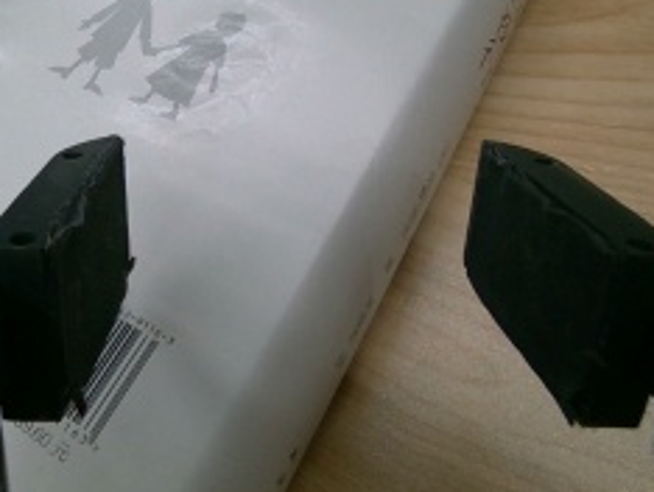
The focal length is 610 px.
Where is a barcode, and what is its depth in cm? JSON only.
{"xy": [132, 345], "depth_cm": 10.3}
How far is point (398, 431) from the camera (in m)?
0.13
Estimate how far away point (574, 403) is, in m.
0.07
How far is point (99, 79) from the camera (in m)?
0.15
